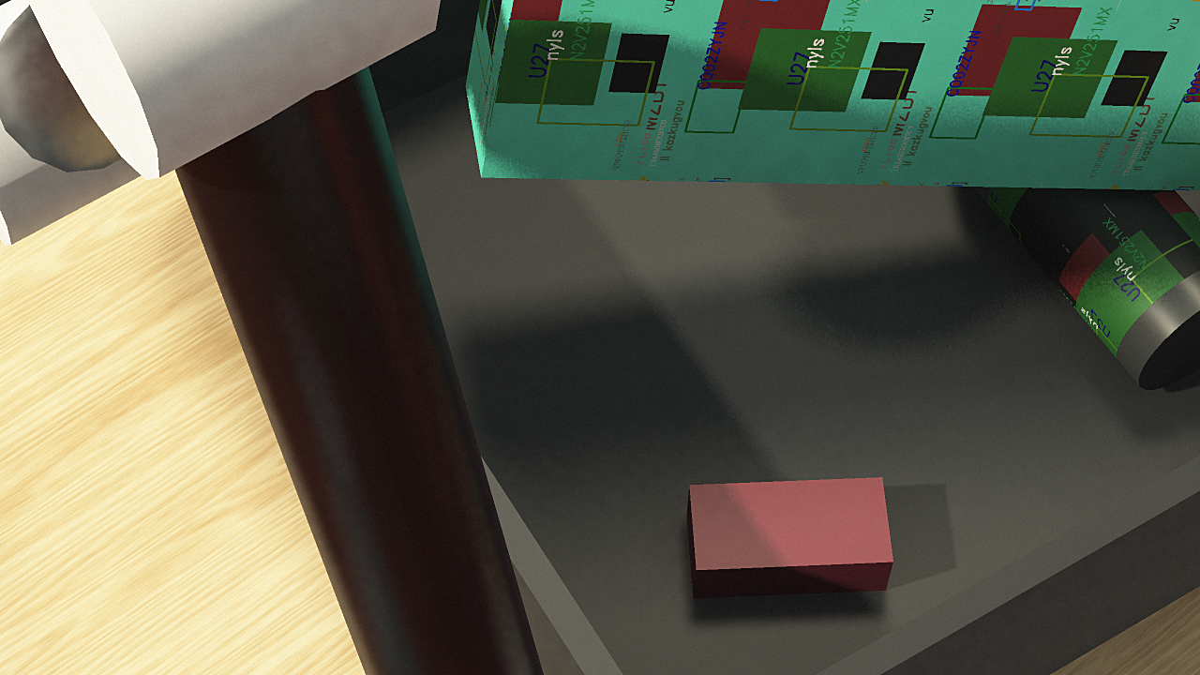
1. Work out how far the spot at pixel [829, 188] is from the camera's viewpoint.
A: 23.5 inches
B: 13.2 inches
C: 41.7 inches
C
2. Work out how far the block at [788, 537] is from the camera's viewpoint.
A: 7.8 inches
B: 36.8 inches
C: 17.0 inches
D: 3.6 inches
B
3. Work out how far the spot at pixel [881, 635] is from the camera's viewpoint.
A: 385.7 inches
B: 176.7 inches
C: 37.1 inches
D: 80.9 inches
C
4. Work out how far the spot at pixel [837, 252] is from the camera's viewpoint.
A: 21.1 inches
B: 41.0 inches
B
5. Work out how far the spot at pixel [1132, 459] is from the camera's viewpoint.
A: 19.6 inches
B: 38.8 inches
C: 77.0 inches
B
